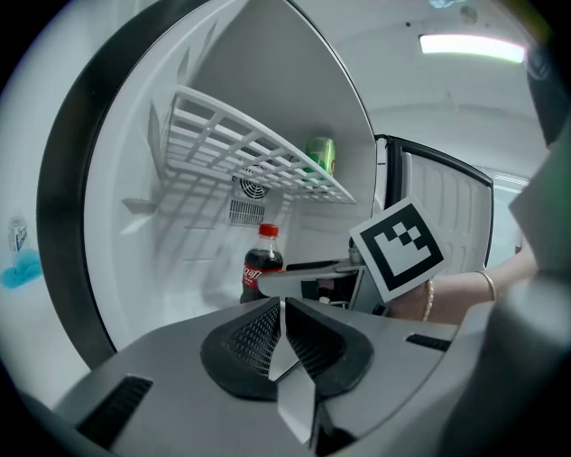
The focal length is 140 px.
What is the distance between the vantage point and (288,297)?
5.17 inches

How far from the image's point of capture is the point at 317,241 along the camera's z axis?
360mm

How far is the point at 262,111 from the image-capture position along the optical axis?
22.2cm

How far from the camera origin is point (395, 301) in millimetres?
79

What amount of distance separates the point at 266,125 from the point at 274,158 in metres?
0.200

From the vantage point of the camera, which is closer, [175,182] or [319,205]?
[175,182]

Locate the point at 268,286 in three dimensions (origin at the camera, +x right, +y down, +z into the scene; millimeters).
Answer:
(-19, 65, 145)

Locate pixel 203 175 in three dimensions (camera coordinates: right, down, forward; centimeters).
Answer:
(-14.5, -9.5, 21.1)

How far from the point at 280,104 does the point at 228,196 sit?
0.205 m

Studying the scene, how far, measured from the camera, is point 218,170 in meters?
0.209

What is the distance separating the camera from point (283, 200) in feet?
1.196

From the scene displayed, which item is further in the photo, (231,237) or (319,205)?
(319,205)

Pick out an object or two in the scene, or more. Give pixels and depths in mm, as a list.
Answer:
- bottle (260, 266): 185 mm

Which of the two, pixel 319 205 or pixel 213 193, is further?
pixel 319 205

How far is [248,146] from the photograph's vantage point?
121 millimetres

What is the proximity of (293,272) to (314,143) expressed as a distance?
9.92 inches

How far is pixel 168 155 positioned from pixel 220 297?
26.4 centimetres

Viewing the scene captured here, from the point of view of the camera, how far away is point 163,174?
0.524 ft
